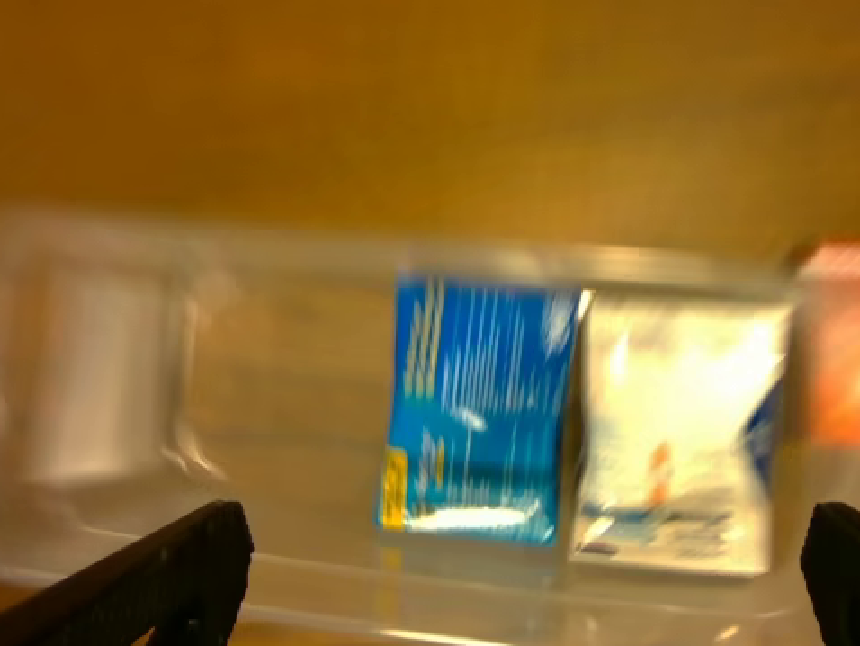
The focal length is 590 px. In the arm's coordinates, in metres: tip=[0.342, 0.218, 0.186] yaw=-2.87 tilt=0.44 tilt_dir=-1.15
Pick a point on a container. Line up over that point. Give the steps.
Container: at (177, 348)
Spot straight below the gripper: (547, 395)
Error right in the picture ≈ -0.195 m
Error up in the picture ≈ 0.021 m
Picture right, in the arm's axes = (cos(yaw), sin(yaw)) = (cos(-2.87), sin(-2.87)) = (-0.963, -0.268)
Picture up, in the arm's axes = (-sin(yaw), cos(yaw)) = (0.268, -0.963)
Move = error right * picture right + error up * picture up = -0.195 * (-0.963, -0.268) + 0.021 * (0.268, -0.963) = (0.193, 0.032) m
Goal = tip + move = (0.342, 0.218) + (0.193, 0.032) = (0.535, 0.250) m
Length of the move = sqrt(0.193^2 + 0.032^2) = 0.196 m
Lined up before the move (within 0.02 m)? 0.196 >= 0.02, so no
